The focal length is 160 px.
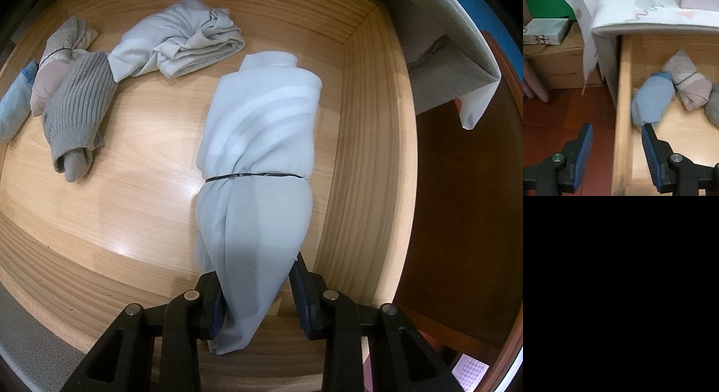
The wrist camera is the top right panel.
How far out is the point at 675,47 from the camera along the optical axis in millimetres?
320

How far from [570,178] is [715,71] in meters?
0.327

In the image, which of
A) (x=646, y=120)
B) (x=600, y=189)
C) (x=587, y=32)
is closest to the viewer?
(x=646, y=120)

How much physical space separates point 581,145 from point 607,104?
1.816 ft

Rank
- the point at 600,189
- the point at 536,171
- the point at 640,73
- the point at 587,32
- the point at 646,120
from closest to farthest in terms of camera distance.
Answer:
the point at 536,171 < the point at 646,120 < the point at 640,73 < the point at 587,32 < the point at 600,189

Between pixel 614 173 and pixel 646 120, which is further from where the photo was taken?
pixel 646 120

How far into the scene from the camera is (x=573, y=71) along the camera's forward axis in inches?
22.68

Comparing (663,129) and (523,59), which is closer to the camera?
(663,129)

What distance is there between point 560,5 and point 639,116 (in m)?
0.547

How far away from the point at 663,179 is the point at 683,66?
220 millimetres

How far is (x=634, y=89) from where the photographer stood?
0.288m

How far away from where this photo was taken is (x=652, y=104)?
8.66 inches

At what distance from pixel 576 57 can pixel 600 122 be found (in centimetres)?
25.9

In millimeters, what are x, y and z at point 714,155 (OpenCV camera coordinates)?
(152, 97, 217)

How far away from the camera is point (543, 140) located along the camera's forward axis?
1.929 ft

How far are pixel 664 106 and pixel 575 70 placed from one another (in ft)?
1.409

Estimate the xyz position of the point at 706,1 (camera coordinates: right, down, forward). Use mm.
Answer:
(121, -130, 168)

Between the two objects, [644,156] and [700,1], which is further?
[644,156]

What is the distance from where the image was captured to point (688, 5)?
0.588 ft

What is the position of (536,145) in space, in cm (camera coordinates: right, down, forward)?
(-34.8, 20.4, 57.8)

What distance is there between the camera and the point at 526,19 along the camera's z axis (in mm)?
511

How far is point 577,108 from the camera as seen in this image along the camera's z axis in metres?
0.643

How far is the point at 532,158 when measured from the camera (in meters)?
0.553
